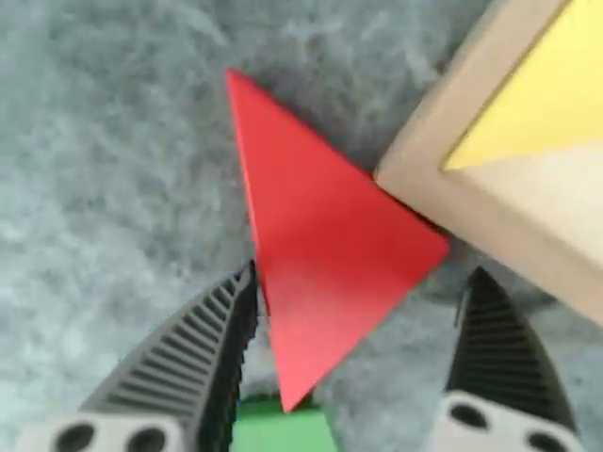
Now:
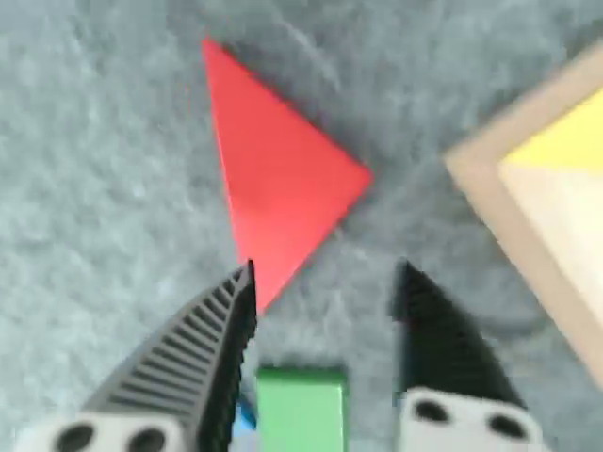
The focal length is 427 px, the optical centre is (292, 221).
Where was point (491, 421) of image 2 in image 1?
on the gripper
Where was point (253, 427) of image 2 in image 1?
out of view
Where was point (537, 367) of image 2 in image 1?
[568, 330]
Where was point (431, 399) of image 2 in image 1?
on the gripper
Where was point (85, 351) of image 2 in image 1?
[19, 413]
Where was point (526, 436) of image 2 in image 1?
on the gripper
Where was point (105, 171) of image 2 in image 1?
out of view
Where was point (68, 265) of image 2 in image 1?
out of view
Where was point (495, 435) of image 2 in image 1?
on the gripper
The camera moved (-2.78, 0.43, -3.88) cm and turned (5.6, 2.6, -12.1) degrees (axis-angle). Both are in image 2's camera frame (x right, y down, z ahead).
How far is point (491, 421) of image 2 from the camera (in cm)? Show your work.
In image 1: it moves with the camera, so can't triangulate
Estimated depth: about 7.2 cm
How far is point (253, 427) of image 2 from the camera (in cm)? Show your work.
In image 1: out of view, so can't triangulate
Estimated depth: about 17.6 cm
